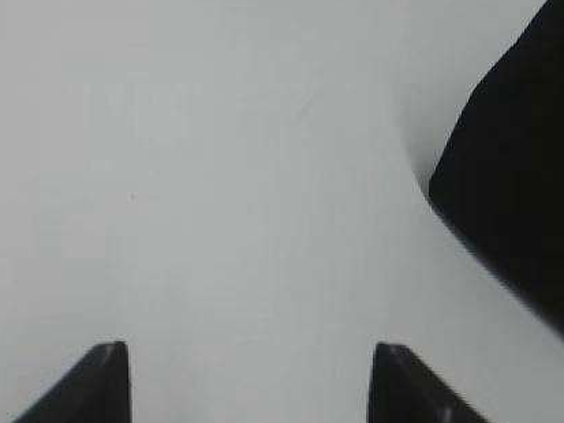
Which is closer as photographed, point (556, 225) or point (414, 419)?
point (414, 419)

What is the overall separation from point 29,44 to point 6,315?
270mm

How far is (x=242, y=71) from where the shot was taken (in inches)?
21.82

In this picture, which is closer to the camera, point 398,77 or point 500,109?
point 500,109

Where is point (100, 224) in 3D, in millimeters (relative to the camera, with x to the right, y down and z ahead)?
(-116, 8, 422)

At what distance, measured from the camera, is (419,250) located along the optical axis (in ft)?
1.449

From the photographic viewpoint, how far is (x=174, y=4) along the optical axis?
614 millimetres

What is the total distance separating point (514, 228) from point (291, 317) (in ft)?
0.451

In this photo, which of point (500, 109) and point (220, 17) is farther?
point (220, 17)

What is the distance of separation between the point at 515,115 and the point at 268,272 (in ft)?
0.544

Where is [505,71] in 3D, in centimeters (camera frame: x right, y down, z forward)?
(11.9, -7.5, 37.0)

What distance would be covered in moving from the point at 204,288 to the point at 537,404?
0.195 meters

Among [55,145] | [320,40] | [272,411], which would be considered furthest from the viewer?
[320,40]

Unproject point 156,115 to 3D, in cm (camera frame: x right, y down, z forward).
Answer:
(-9.5, -7.3, 50.3)

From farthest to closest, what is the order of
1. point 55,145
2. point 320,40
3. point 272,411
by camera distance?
point 320,40 → point 55,145 → point 272,411

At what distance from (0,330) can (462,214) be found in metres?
0.285

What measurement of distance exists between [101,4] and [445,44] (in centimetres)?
31.2

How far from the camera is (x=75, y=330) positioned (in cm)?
36.8

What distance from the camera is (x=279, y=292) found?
404mm

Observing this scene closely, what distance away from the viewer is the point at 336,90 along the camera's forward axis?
0.552 meters

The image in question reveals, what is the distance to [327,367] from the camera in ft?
1.223

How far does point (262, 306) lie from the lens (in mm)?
395

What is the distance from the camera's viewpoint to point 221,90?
0.534 meters
